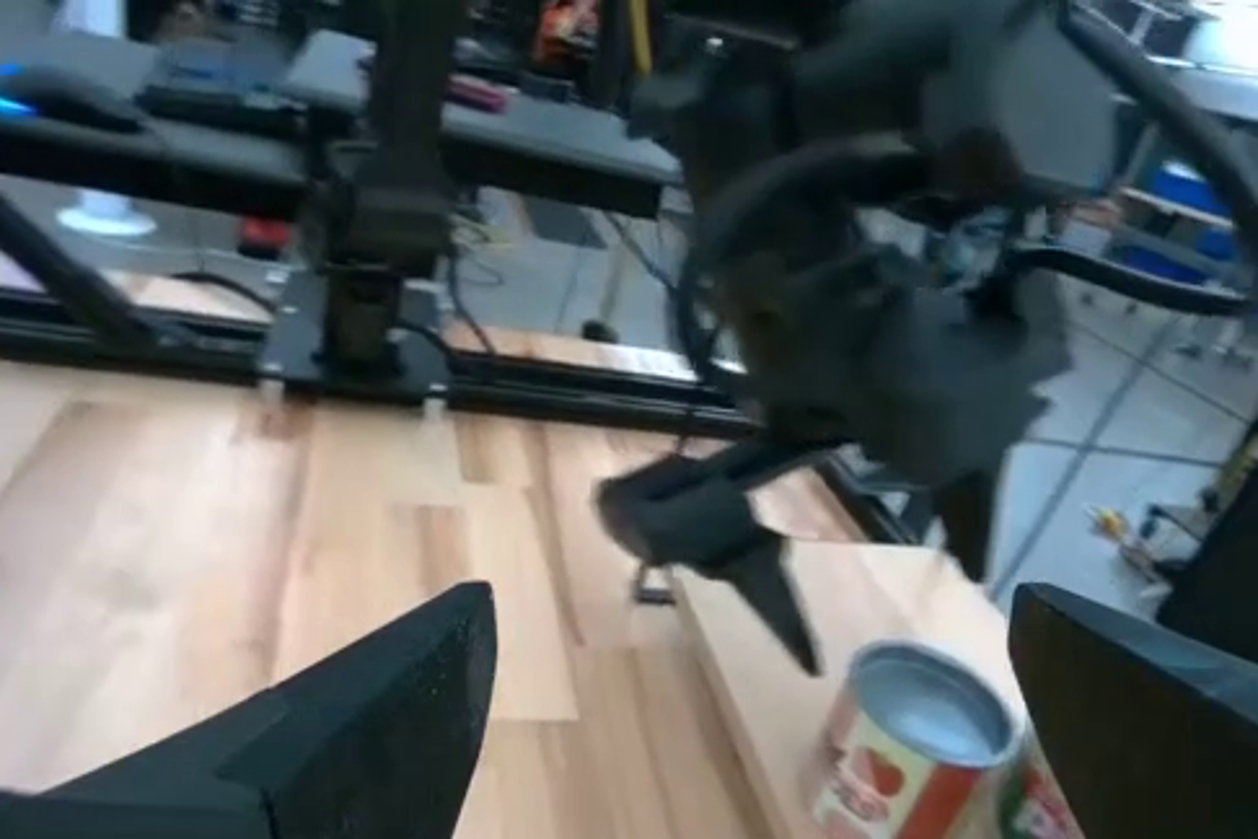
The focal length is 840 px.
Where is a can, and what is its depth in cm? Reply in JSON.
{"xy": [920, 734], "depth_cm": 29.4}
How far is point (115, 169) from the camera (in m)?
0.806
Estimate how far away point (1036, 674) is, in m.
0.100
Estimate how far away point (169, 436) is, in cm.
50.5
